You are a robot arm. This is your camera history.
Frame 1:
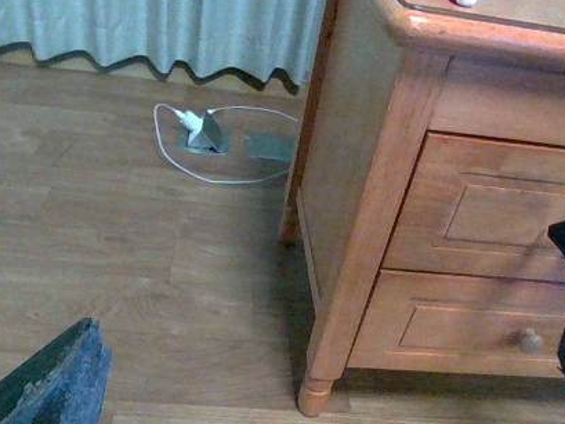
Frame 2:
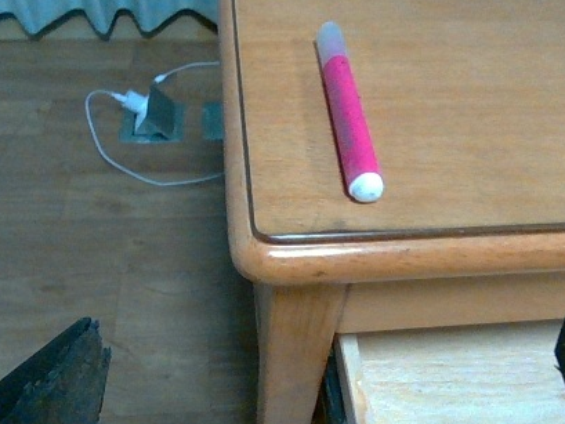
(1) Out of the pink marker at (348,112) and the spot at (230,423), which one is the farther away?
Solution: The spot at (230,423)
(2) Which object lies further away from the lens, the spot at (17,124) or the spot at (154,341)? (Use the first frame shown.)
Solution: The spot at (17,124)
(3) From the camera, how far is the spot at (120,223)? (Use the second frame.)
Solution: Approximately 0.913 metres
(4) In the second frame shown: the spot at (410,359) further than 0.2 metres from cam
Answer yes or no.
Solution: Yes
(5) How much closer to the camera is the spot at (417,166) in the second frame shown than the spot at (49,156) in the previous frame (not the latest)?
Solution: 0.850 metres
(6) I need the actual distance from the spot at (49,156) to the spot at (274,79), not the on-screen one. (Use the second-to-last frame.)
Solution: Approximately 0.718 metres
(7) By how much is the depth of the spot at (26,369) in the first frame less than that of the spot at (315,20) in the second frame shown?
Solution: 0.281 metres
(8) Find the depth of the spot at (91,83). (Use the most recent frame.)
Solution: Approximately 1.174 metres
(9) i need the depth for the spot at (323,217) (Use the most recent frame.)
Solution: Approximately 0.238 metres
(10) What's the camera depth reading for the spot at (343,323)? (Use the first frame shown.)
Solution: Approximately 0.587 metres
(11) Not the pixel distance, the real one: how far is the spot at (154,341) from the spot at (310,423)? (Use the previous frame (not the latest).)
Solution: Approximately 0.245 metres
